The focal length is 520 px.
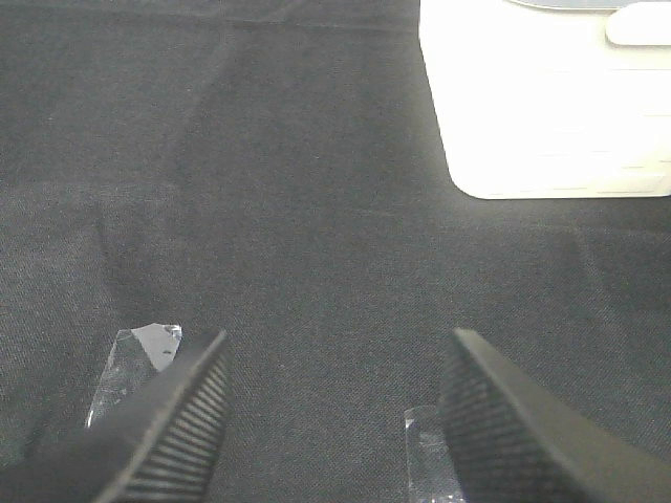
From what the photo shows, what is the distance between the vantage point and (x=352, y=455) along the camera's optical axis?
0.338 m

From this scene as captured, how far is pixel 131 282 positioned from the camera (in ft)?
1.373

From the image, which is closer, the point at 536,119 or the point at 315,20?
the point at 536,119

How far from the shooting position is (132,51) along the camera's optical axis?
0.619 meters

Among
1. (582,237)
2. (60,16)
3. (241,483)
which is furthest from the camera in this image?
(60,16)

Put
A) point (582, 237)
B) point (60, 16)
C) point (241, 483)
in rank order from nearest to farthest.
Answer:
point (241, 483)
point (582, 237)
point (60, 16)

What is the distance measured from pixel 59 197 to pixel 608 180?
48.1 cm

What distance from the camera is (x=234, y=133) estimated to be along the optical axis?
0.533m

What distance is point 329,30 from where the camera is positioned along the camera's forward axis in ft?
2.158

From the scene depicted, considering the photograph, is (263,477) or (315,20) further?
(315,20)

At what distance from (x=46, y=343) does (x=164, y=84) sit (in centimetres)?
31.4

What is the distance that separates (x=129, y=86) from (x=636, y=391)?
1.812ft

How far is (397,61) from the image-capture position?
61.7 cm

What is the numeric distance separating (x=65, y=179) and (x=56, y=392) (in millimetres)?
210

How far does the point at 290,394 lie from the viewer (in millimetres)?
364

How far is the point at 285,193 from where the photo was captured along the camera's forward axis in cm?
48.2

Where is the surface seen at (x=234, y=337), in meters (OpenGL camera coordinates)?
(-0.075, -0.078, -0.390)

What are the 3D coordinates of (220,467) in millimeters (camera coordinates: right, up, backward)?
(-72, -148, -333)

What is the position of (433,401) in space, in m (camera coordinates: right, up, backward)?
(0.067, -0.115, -0.361)

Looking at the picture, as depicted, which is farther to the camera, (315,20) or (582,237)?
(315,20)

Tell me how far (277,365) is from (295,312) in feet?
0.145

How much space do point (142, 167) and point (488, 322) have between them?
34.1 cm

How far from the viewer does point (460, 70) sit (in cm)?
41.6
